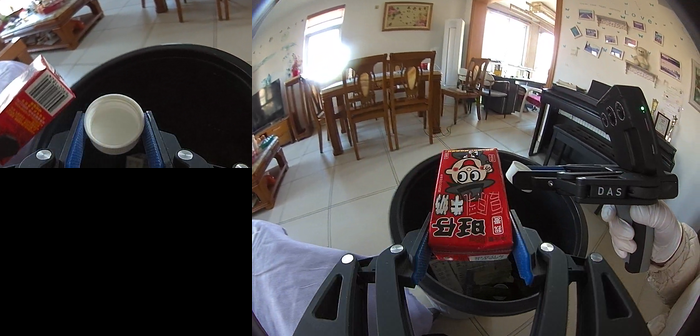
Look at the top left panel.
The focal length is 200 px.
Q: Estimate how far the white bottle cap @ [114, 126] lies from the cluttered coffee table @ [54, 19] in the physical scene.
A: 197.9cm
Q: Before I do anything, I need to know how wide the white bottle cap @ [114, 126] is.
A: 3.6cm
